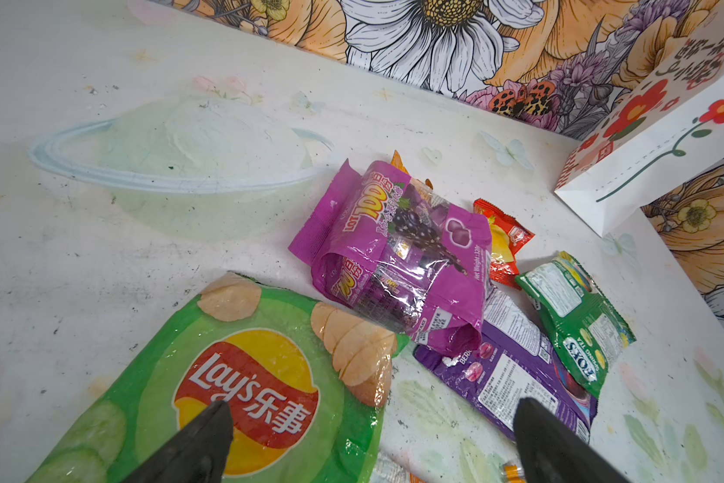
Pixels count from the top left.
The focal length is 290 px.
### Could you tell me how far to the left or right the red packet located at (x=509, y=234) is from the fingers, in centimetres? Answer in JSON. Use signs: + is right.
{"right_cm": 17}

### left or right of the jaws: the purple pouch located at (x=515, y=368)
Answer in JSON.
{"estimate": "right"}

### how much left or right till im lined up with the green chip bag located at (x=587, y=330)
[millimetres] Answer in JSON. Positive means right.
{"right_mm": 231}

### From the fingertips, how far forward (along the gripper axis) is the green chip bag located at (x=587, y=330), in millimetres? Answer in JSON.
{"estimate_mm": 188}

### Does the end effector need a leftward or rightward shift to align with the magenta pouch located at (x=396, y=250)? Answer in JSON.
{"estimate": "right"}

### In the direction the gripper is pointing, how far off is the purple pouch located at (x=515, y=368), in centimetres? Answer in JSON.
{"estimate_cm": 13}

